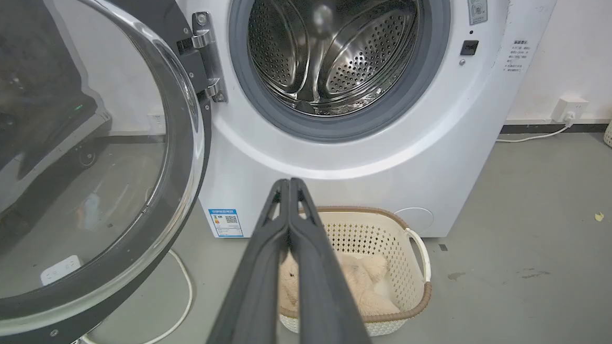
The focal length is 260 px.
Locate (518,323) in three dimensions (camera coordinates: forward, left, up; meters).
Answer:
(0.529, -0.444, -0.318)

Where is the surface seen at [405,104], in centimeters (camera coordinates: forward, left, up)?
(45.9, -17.5, 11.9)

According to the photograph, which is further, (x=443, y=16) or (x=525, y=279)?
(x=525, y=279)

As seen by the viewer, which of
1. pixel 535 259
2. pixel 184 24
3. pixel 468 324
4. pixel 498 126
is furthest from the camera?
pixel 535 259

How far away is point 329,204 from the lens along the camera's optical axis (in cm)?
59.3

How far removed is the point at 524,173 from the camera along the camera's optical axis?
89.2 cm

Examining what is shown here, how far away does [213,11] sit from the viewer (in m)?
0.370

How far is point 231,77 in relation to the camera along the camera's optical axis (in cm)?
43.2

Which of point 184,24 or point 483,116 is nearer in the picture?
point 184,24

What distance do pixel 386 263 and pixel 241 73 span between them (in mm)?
507

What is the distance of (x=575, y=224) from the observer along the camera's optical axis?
715mm

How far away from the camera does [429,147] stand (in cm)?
48.9

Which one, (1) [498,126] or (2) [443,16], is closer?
(2) [443,16]

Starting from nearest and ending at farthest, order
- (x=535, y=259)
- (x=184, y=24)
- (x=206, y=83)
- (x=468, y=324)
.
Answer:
(x=184, y=24) → (x=206, y=83) → (x=468, y=324) → (x=535, y=259)

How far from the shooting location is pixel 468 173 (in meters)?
0.530

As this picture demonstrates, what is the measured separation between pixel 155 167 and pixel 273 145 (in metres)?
0.227

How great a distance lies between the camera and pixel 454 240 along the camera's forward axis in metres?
0.696

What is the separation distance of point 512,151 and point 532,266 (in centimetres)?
53.8

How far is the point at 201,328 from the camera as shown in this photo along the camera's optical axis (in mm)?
534

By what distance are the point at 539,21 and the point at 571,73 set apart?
0.888 meters

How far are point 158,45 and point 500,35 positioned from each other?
460 millimetres

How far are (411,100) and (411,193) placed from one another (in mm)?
210

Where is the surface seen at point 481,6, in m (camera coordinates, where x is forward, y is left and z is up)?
(0.362, -0.251, 0.238)
